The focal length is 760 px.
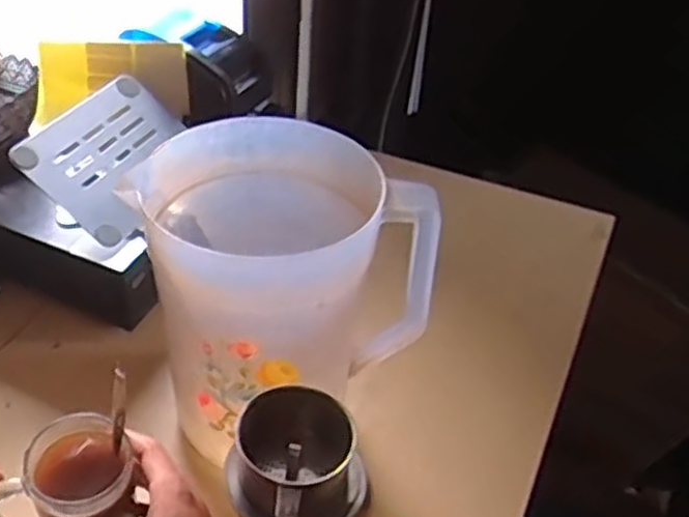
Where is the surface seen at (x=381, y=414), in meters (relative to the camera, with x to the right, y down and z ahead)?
(0.029, 0.140, 0.686)

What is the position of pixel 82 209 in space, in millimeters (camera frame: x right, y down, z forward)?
(-237, -44, 656)

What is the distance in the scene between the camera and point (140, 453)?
19.83 inches

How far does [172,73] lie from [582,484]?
1082mm

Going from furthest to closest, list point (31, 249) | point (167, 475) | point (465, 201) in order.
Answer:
point (465, 201) > point (31, 249) > point (167, 475)

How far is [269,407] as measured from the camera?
49.2 centimetres

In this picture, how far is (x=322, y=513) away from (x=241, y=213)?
0.250 m

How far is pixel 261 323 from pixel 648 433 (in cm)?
103.2

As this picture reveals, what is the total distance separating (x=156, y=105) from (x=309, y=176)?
27.4cm

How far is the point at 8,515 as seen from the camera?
1.516 feet

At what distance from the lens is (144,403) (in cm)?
69.0

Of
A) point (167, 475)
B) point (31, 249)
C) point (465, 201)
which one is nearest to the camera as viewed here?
point (167, 475)

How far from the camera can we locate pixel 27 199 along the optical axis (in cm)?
72.7

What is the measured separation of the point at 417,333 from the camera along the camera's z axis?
1.913ft

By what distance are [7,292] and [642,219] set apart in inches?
43.91

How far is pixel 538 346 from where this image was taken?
2.510 ft

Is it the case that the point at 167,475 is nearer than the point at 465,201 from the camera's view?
Yes

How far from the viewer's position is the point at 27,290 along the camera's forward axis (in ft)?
2.343

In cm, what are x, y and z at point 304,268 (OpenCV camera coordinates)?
(-2.6, 0.6, 45.7)

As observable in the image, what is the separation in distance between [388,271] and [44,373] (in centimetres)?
35.3

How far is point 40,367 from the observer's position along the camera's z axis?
2.212 ft

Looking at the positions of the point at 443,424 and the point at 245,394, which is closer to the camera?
the point at 245,394
